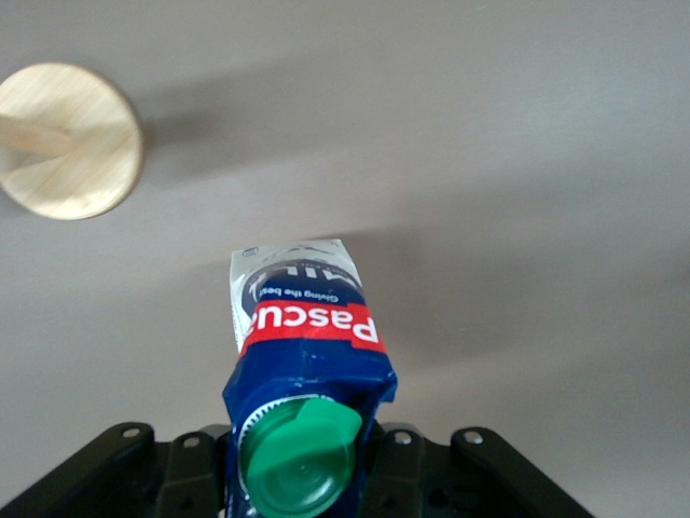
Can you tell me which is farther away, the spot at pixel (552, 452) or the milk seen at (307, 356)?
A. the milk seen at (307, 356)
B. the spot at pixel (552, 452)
B.

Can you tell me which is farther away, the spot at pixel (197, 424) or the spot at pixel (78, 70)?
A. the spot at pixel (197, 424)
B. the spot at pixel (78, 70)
A.

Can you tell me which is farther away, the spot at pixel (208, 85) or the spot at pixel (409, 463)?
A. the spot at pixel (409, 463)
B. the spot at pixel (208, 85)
B.

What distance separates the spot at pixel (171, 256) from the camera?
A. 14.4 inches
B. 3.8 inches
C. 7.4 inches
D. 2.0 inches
A.

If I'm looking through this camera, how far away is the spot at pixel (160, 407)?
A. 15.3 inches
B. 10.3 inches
A.

